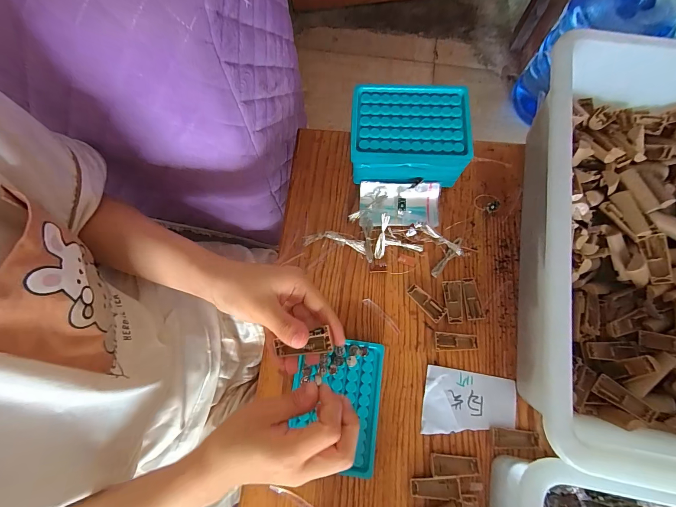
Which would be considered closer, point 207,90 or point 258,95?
point 207,90

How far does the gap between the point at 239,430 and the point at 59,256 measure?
176 mm

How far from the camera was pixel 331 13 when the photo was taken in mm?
1119

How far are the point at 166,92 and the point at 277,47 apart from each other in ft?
0.498

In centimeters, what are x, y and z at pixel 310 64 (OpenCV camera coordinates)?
(-9.8, -67.1, 111.1)

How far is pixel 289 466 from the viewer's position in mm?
215

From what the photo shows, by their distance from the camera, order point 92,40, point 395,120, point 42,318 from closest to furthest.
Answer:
point 42,318, point 92,40, point 395,120

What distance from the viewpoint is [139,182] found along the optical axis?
0.385 m

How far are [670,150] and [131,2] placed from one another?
0.533 meters

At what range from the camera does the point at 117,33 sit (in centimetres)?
22.5

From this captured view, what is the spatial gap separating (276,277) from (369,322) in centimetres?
15.5

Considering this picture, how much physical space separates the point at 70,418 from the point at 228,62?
0.302 metres

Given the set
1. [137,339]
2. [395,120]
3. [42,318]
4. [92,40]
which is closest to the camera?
[42,318]

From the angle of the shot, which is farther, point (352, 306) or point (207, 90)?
point (352, 306)

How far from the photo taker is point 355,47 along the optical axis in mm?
1148

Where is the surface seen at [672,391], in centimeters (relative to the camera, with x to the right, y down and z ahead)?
(31.5, 13.0, 29.5)

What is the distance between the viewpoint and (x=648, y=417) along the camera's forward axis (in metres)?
0.295

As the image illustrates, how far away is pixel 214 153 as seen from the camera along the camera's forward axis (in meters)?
0.325

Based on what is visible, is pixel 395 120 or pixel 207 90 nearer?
pixel 207 90

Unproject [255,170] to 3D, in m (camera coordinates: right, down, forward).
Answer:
(-0.096, -0.097, 0.364)

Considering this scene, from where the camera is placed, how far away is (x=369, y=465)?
1.056 feet

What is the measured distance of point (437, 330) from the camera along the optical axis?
0.367 metres

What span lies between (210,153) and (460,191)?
0.310 metres
